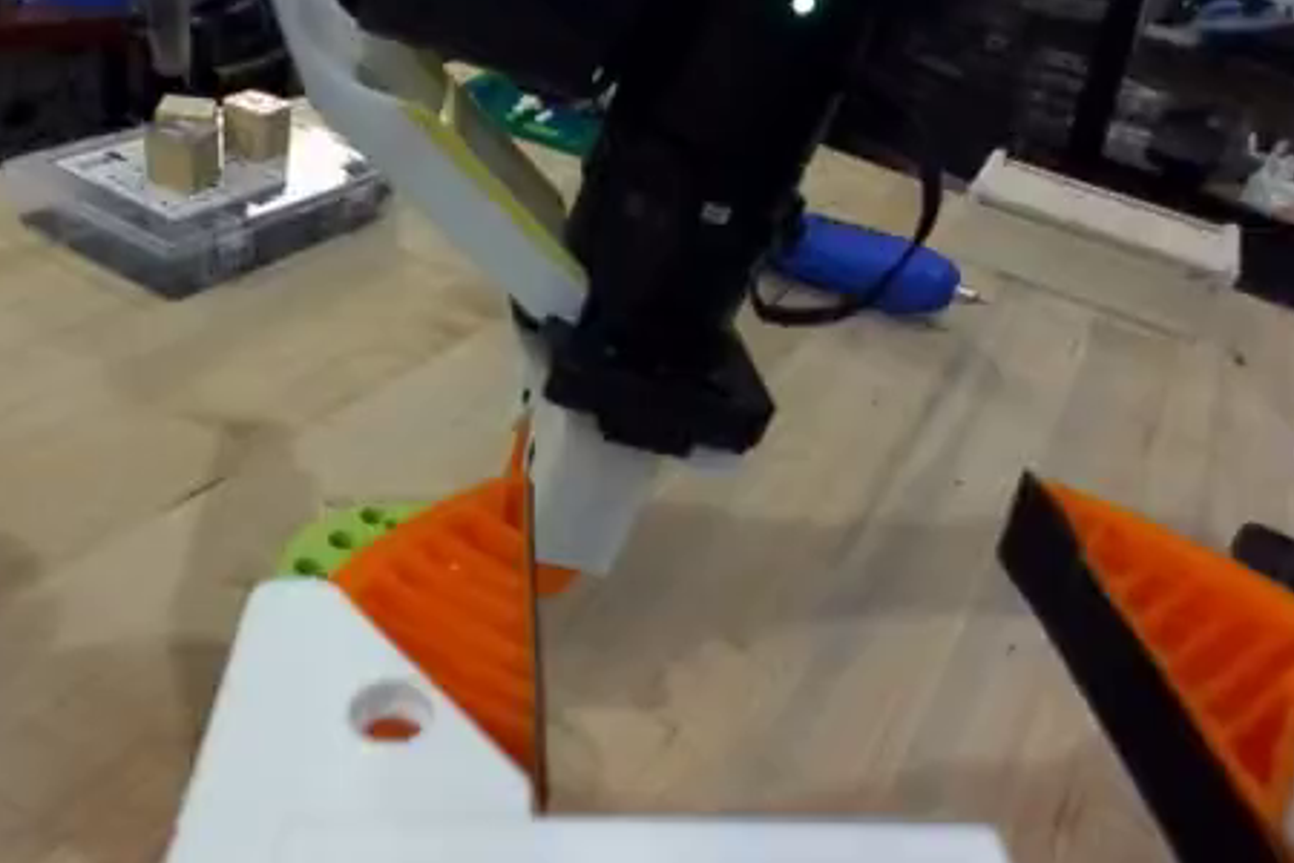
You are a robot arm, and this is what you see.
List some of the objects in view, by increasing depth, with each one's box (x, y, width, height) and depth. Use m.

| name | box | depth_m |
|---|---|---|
| green perforated plastic piece | [279, 503, 144, 75] | 0.383 |
| small wooden cube | [144, 121, 77, 75] | 0.566 |
| clear plastic box | [0, 121, 388, 178] | 0.567 |
| small wooden cube | [155, 95, 64, 32] | 0.579 |
| small wooden cube | [221, 89, 69, 72] | 0.611 |
| blue screwdriver | [776, 213, 207, 103] | 0.684 |

